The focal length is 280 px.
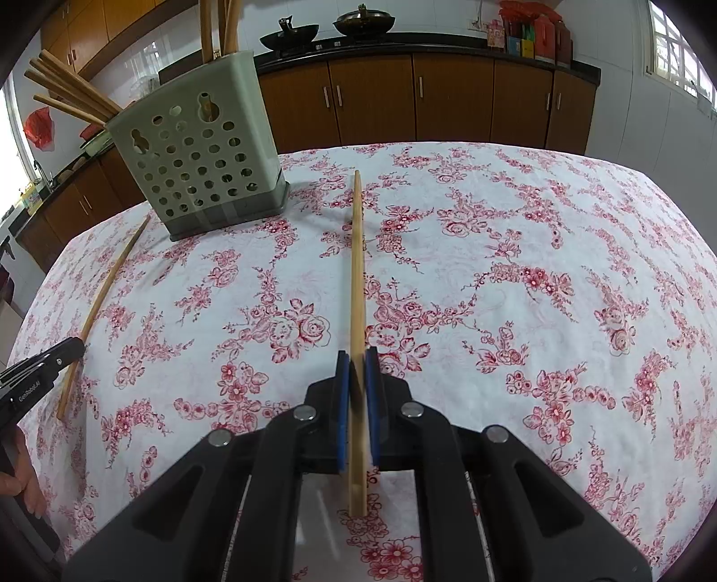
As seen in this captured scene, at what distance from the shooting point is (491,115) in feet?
3.476

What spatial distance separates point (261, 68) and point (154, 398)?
4.392ft

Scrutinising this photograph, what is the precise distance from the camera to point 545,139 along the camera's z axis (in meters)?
1.112

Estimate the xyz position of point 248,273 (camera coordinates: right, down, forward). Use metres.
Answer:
(-0.075, -0.013, 0.180)

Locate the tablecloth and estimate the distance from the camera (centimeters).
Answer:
(537, 291), 14.2 centimeters

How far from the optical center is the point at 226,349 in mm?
142

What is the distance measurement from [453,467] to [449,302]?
10.5cm

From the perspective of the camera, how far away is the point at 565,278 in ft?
0.476

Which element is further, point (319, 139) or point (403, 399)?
point (319, 139)

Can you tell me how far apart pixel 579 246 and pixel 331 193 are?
0.216 metres

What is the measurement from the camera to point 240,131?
0.162 meters

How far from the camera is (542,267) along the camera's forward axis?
6.04 inches

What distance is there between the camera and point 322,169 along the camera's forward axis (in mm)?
270

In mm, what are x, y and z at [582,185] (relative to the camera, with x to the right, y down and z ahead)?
(266, -127, 225)

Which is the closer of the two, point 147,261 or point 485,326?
point 485,326

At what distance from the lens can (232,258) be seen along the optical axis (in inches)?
7.59

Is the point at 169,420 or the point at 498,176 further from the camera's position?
the point at 498,176

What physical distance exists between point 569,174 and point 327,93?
114.4 cm
